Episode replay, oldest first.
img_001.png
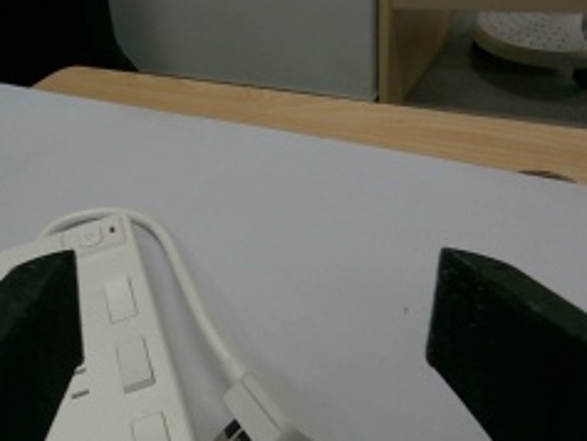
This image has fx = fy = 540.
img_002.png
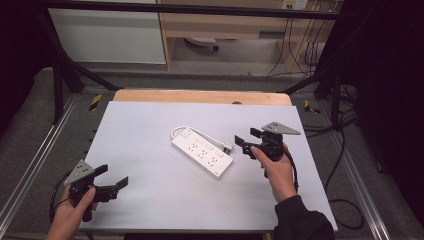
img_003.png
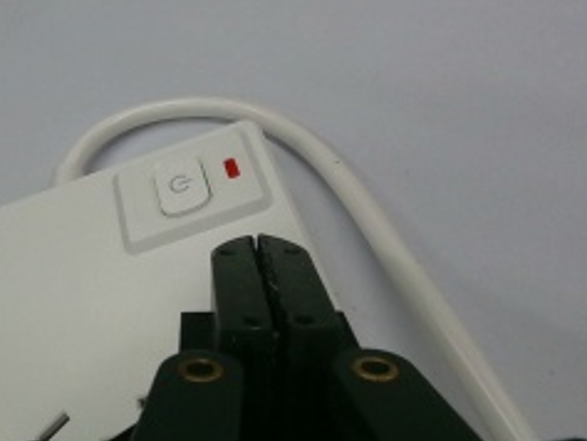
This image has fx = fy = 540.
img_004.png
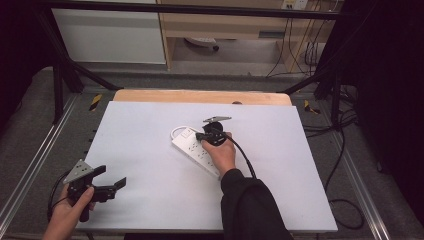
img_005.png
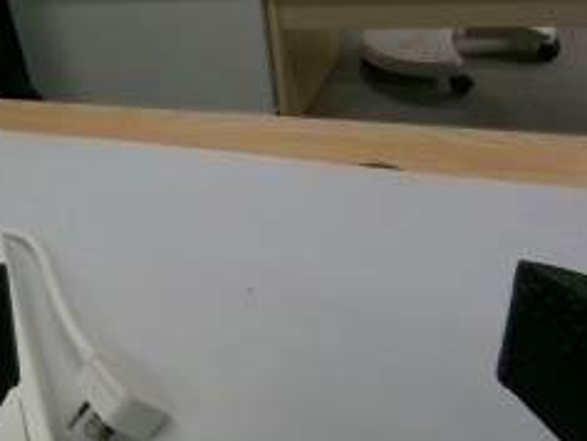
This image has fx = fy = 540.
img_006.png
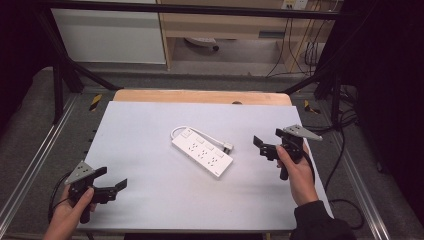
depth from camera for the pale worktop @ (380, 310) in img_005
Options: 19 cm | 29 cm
29 cm
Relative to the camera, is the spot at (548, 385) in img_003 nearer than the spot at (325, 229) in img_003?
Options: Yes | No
Yes
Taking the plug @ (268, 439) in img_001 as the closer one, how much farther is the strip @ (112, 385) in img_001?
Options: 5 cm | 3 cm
3 cm
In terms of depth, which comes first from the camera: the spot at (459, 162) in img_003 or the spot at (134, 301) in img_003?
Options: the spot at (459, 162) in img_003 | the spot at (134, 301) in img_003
the spot at (134, 301) in img_003
